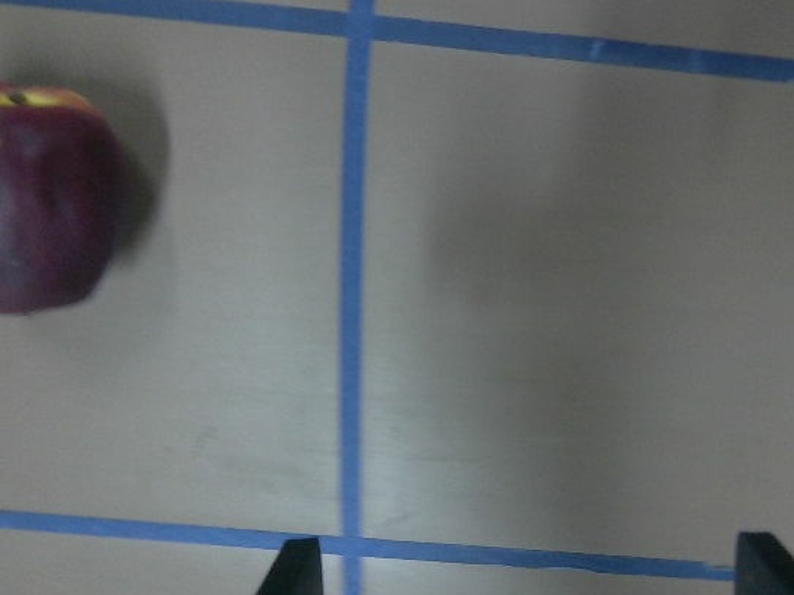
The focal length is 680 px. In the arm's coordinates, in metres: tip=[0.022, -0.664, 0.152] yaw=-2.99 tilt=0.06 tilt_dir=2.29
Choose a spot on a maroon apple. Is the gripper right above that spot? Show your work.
Maroon apple: pixel (51, 195)
Where the gripper would land: (489, 373)
Gap right in the picture: about -0.157 m
Gap up in the picture: about 0.086 m
Picture right, in the arm's axes = (cos(yaw), sin(yaw)) = (cos(-2.99), sin(-2.99)) = (-0.989, -0.151)
Picture up, in the arm's axes = (-sin(yaw), cos(yaw)) = (0.151, -0.989)
Move = gap right * picture right + gap up * picture up = -0.157 * (-0.989, -0.151) + 0.086 * (0.151, -0.989) = (0.168, -0.061) m
Target = tip + move = (0.022, -0.664) + (0.168, -0.061) = (0.190, -0.725) m
Length of the move = sqrt(0.168^2 + (-0.061)^2) = 0.179 m
Lined up (within 0.02 m)? 0.179 >= 0.02, so no
